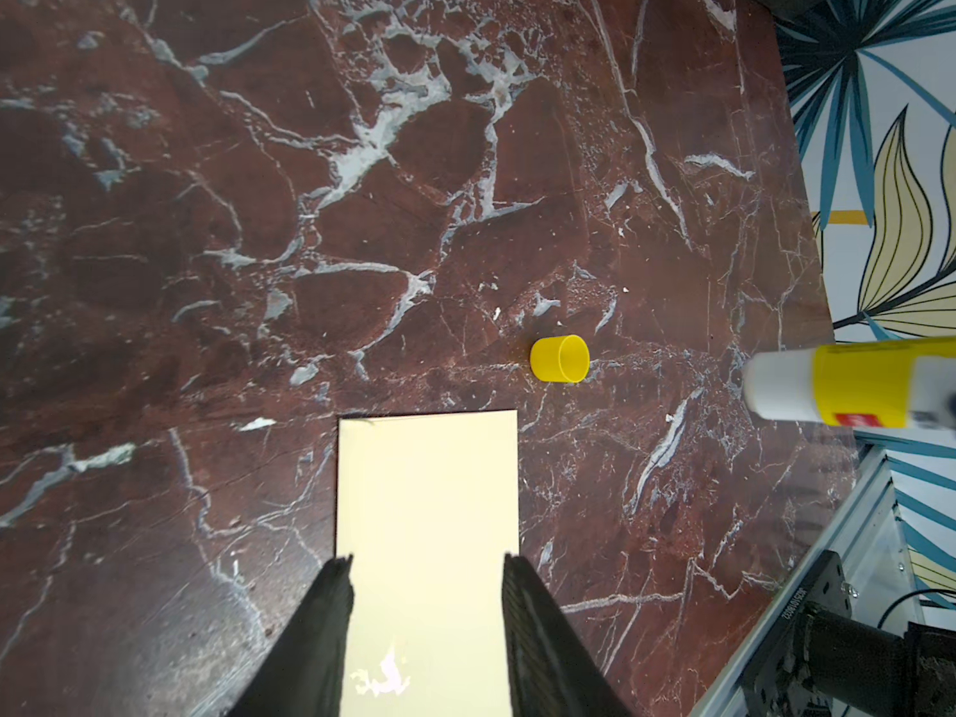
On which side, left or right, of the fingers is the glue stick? right
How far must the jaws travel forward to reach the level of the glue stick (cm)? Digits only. 4.3
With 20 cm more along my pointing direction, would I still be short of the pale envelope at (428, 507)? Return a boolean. false
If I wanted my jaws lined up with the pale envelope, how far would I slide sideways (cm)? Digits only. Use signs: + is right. 0.2
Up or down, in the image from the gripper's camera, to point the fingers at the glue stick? up
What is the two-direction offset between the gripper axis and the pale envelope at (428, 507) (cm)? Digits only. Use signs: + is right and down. (0.2, 8.7)
